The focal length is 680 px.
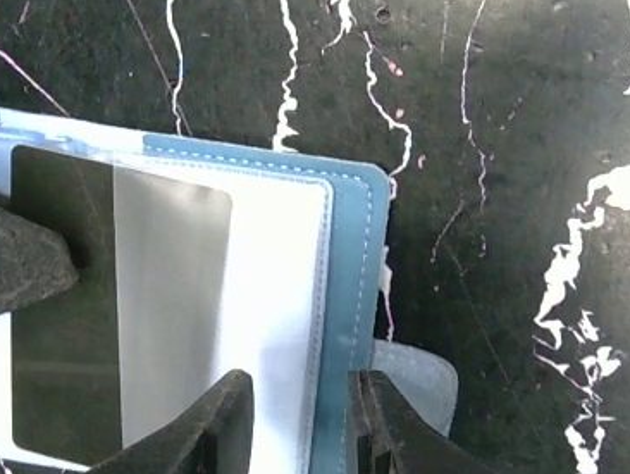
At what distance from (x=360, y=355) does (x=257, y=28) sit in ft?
0.25

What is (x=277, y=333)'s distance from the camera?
0.537 ft

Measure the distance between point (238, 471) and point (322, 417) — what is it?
0.05 m

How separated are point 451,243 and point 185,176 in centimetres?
6.3

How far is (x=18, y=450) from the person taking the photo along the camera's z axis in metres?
0.20

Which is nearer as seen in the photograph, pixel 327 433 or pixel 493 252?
pixel 493 252

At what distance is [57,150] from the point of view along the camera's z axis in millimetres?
166

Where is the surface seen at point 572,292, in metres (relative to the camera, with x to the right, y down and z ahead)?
(0.055, 0.012, 0.143)

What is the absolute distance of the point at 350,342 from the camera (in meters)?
0.16

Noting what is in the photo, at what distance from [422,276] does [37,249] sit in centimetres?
8.6

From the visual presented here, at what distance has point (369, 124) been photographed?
147mm

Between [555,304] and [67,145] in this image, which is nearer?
[555,304]

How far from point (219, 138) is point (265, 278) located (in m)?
0.03

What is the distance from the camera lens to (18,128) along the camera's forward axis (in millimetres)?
171

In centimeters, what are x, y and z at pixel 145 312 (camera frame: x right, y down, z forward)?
(-4.2, 1.9, 17.0)

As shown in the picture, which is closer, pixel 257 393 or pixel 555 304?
pixel 555 304

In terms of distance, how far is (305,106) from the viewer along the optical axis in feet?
0.49

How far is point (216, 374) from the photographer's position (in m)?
0.17

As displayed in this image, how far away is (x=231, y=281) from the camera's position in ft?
0.54

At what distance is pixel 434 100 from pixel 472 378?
0.06 meters

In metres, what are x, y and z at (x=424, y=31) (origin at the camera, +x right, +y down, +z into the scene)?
(0.022, -0.041, 0.139)
